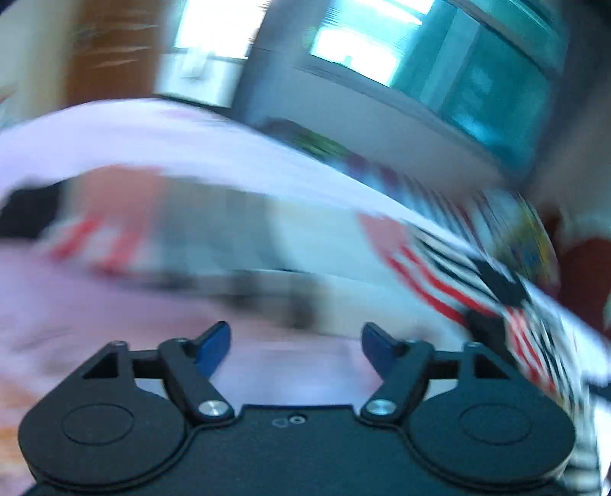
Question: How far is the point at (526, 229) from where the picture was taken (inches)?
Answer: 44.3 in

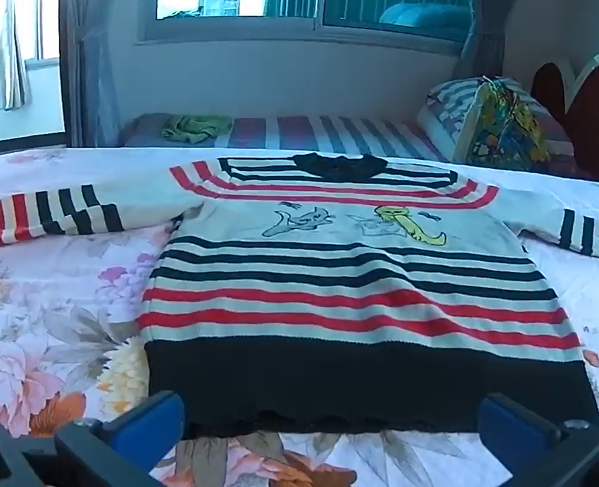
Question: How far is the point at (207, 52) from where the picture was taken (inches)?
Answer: 74.9 in

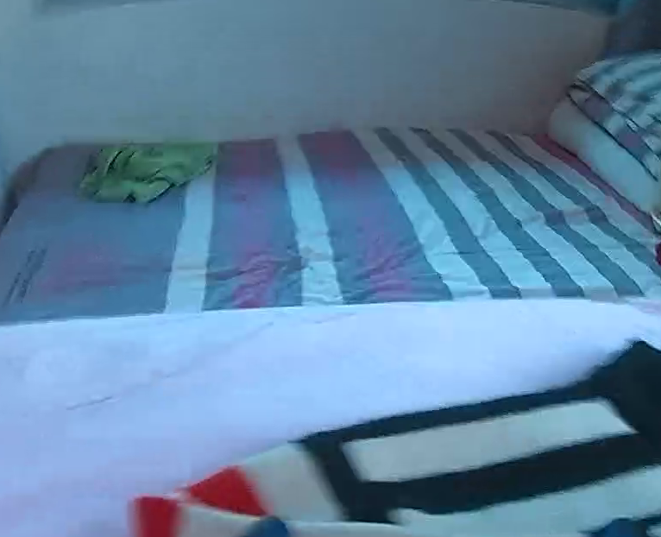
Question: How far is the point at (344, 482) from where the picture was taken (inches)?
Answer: 7.3 in

